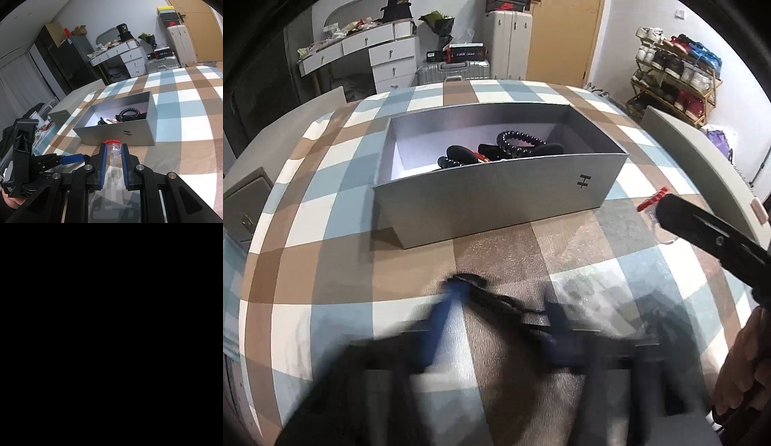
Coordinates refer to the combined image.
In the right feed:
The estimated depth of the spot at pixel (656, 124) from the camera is 33.2cm.
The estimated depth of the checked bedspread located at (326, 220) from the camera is 15.8cm.
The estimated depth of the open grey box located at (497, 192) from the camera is 13.0cm.
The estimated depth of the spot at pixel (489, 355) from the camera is 11.2cm.
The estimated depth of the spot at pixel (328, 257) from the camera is 13.7cm.
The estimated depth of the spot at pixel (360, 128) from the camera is 26.3cm.
